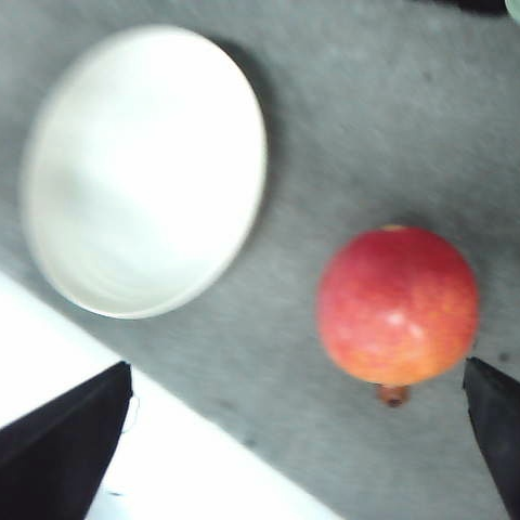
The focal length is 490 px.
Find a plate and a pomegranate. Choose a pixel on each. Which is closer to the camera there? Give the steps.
Plate: at (143, 167), depth ≈ 36.4 cm
Pomegranate: at (398, 304), depth ≈ 21.5 cm
Depths: 21.5 < 36.4
Closer: pomegranate
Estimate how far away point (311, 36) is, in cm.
32.4
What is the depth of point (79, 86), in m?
0.37
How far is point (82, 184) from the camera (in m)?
0.38
